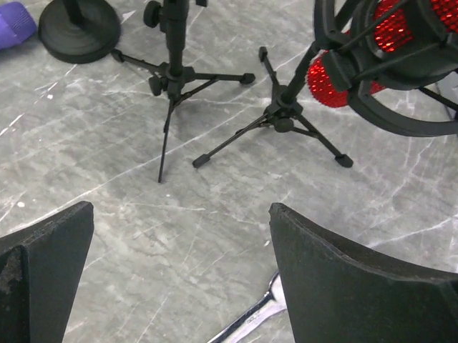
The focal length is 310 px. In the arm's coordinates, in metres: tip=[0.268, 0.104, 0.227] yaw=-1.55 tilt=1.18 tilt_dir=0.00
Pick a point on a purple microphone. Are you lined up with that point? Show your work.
Purple microphone: at (6, 26)
Where the gripper would land if lowered vertically: (176, 244)
Error right in the picture ≈ -0.217 m
Error up in the picture ≈ 0.257 m
Picture right, in the arm's axes = (cos(yaw), sin(yaw)) = (cos(-1.55), sin(-1.55)) = (0.021, -1.000)
Picture up, in the arm's axes = (-sin(yaw), cos(yaw)) = (1.000, 0.021)
Move = error right * picture right + error up * picture up = -0.217 * (0.021, -1.000) + 0.257 * (1.000, 0.021) = (0.252, 0.222) m
Target = tip + move = (0.268, 0.104) + (0.252, 0.222) = (0.520, 0.326) m
Distance to move = sqrt(0.252^2 + 0.222^2) = 0.336 m
Lined up (within 0.02 m)? 0.336 >= 0.02, so no
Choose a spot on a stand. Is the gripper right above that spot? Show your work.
Stand: at (79, 24)
Where the gripper would land if lowered vertically: (176, 244)
Error right in the picture ≈ -0.136 m
Error up in the picture ≈ 0.285 m
Picture right, in the arm's axes = (cos(yaw), sin(yaw)) = (cos(-1.55), sin(-1.55)) = (0.021, -1.000)
Picture up, in the arm's axes = (-sin(yaw), cos(yaw)) = (1.000, 0.021)
Move = error right * picture right + error up * picture up = -0.136 * (0.021, -1.000) + 0.285 * (1.000, 0.021) = (0.282, 0.142) m
Target = tip + move = (0.268, 0.104) + (0.282, 0.142) = (0.550, 0.246) m
Distance to move = sqrt(0.282^2 + 0.142^2) = 0.316 m
Lined up (within 0.02 m)? 0.316 >= 0.02, so no
